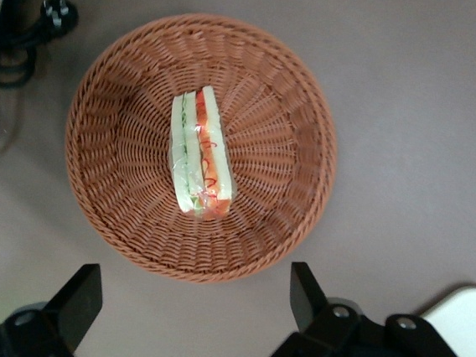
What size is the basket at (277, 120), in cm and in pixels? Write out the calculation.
Physical size ≈ 28.8 cm
Opposite edges: (66, 148), (335, 148)
Size in pixels = 335 − 66 = 269 px
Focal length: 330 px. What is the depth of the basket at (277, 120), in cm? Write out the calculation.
Distance = focal length × physical size ÷ size in pixels = 330 × 28.8 ÷ 269 = 35.3 cm
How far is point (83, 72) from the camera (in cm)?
39.2
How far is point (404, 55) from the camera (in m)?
0.36
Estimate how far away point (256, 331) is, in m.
0.45
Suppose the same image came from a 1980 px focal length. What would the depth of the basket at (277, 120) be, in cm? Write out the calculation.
Distance = focal length × physical size ÷ size in pixels = 1980 × 28.8 ÷ 269 = 212.0 cm
